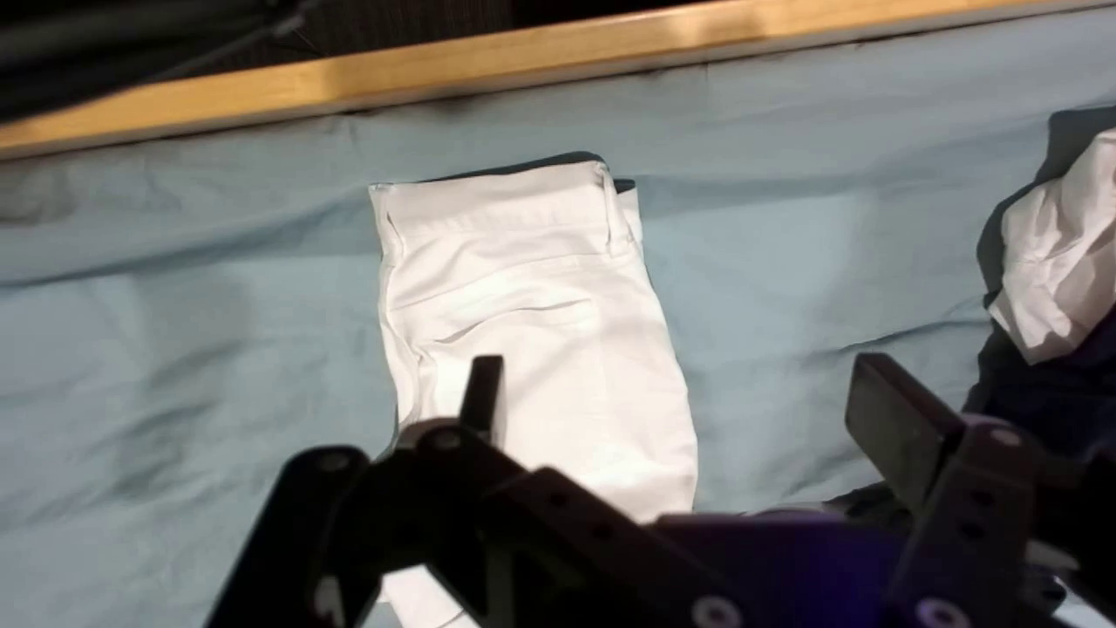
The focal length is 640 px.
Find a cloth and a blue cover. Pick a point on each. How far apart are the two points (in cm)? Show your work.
Cloth: at (513, 273), depth ≈ 44.4 cm
Blue cover: at (826, 162), depth ≈ 43.2 cm
Offset across the image ≈ 22.5 cm
Depth offset = 44.4 - 43.2 = 1.2 cm
Straight-line distance = sqrt(offset across the image^2 + depth offset^2) = sqrt(22.5^2 + 1.2^2) = 22.5 cm
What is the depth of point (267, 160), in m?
0.429
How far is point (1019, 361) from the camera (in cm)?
45.6
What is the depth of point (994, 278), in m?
0.449
